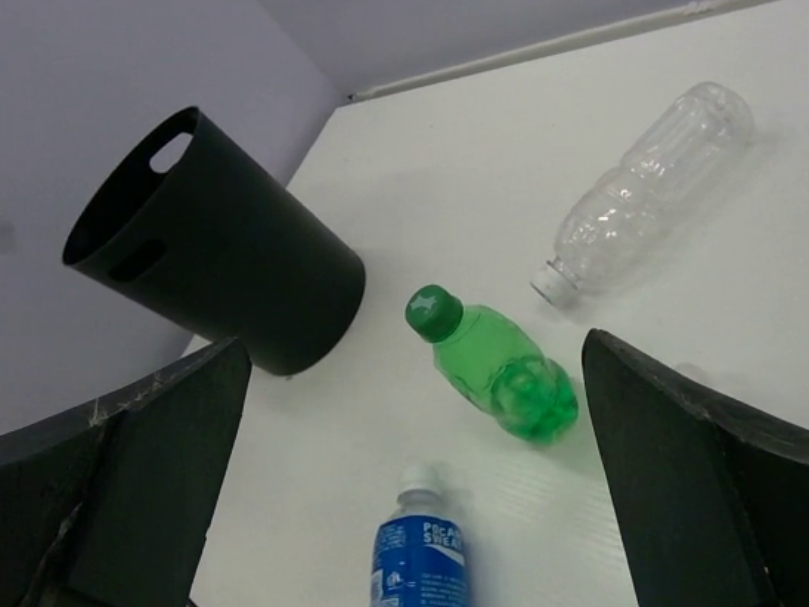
Where in the image can you see a green bottle?
(507, 369)

At which pixel can you see a colourless plain bottle, and how far away, in centimeters?
(639, 198), 43.8 centimetres

